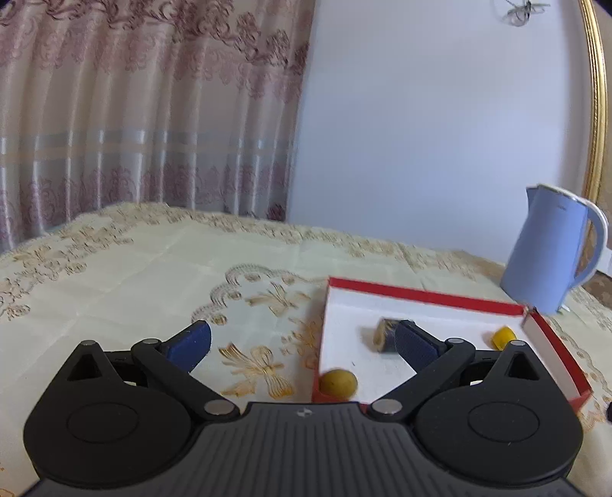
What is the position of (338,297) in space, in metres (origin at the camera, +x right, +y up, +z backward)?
(0.043, -0.054, -0.349)

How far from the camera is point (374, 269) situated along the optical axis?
471 mm

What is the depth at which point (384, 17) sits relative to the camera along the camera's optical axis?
928 mm

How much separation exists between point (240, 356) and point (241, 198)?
41.09 inches

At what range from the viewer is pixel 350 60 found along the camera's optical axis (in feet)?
3.485

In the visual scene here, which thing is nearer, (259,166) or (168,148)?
(168,148)

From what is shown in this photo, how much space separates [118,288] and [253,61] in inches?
42.36

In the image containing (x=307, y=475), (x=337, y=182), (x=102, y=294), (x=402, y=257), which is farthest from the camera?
(x=337, y=182)

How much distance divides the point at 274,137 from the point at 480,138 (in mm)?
904

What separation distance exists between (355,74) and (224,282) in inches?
45.27

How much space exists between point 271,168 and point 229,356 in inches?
45.76

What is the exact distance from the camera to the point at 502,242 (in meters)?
1.035

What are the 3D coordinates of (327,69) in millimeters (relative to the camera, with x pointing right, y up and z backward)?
(110, 846, -1115)

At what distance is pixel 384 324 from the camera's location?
26.6 centimetres

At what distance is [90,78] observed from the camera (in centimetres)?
49.2

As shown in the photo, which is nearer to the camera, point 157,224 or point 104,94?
point 157,224

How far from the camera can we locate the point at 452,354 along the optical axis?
0.266 feet

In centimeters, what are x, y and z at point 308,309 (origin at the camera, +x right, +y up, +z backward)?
(0.5, -6.6, -33.8)

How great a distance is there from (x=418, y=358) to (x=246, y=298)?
0.863 feet

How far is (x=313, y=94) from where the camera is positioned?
1.179 metres

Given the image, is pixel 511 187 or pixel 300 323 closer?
pixel 300 323

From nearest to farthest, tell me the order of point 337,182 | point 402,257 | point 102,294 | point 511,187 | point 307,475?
1. point 307,475
2. point 102,294
3. point 402,257
4. point 511,187
5. point 337,182

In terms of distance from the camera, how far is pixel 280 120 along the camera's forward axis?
1213 millimetres
